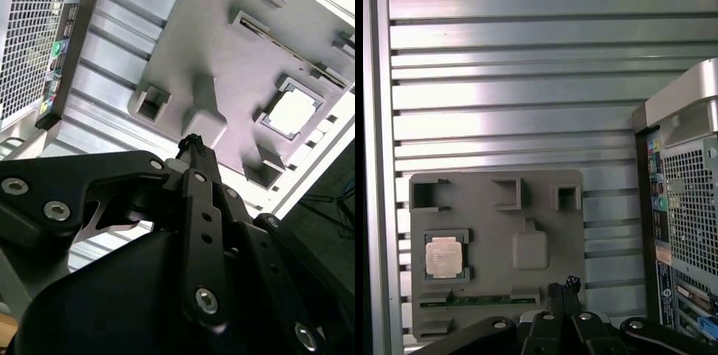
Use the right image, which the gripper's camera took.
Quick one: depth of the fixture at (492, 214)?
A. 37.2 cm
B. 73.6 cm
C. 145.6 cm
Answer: A
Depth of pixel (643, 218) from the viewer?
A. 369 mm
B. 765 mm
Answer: A
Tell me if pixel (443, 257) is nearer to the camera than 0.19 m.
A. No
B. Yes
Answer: A
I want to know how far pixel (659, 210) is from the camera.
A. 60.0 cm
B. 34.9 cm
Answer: B
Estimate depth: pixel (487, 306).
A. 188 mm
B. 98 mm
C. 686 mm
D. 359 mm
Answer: D
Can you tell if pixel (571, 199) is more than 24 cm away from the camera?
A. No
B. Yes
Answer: B
